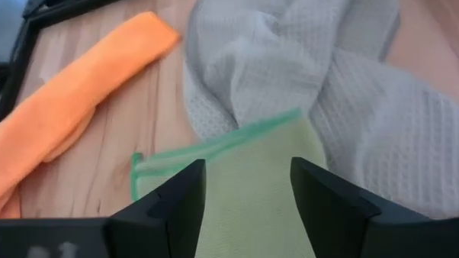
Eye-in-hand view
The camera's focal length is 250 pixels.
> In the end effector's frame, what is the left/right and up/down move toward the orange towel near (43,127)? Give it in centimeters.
left 22.3 centimeters, down 4.3 centimeters
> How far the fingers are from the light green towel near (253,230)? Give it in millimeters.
approx. 117 millimeters
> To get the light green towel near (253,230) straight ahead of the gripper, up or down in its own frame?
down
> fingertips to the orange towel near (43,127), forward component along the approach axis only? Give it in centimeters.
approx. 17.2 centimeters
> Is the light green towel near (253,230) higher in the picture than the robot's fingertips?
no
